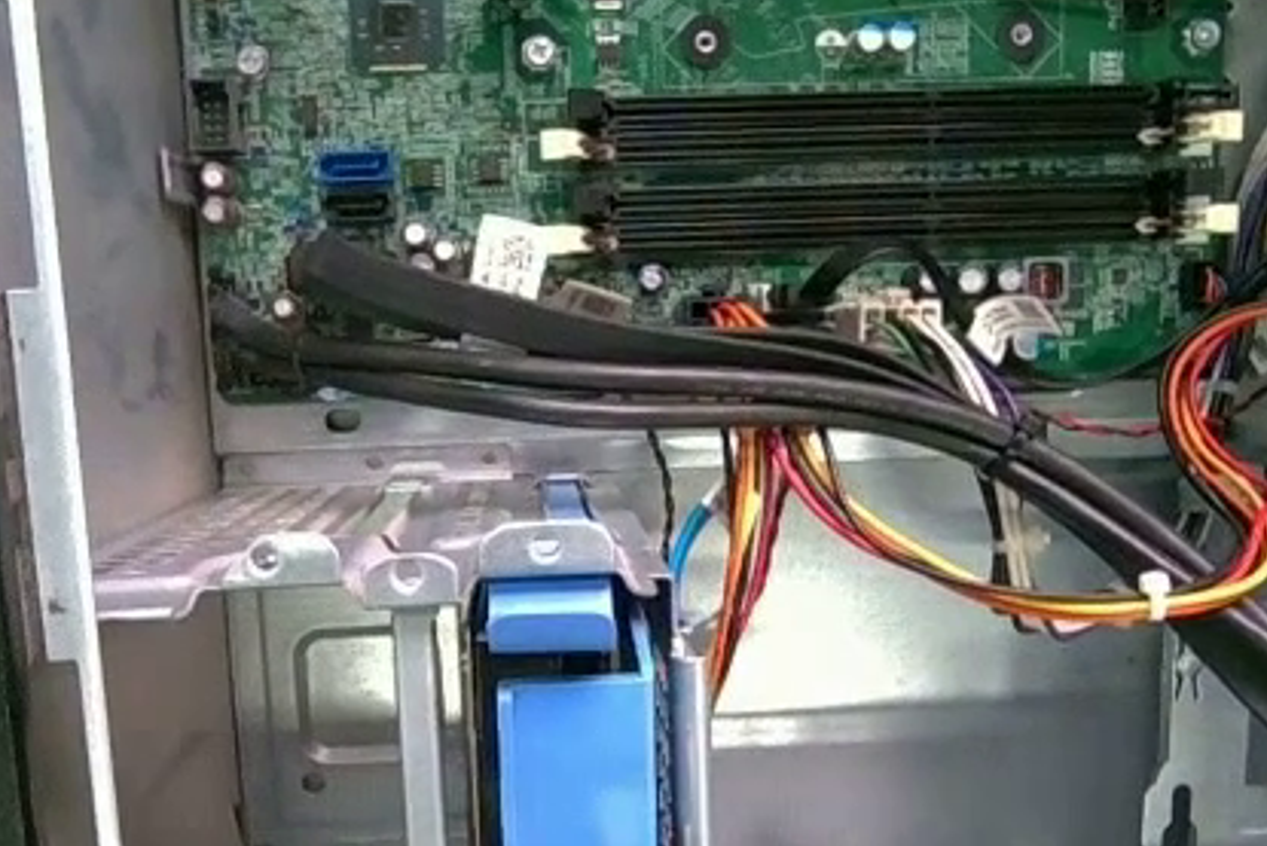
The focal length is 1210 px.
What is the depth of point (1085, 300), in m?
0.29
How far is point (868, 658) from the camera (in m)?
0.32
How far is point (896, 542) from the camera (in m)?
0.23
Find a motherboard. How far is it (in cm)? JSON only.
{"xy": [709, 44], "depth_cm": 27.9}
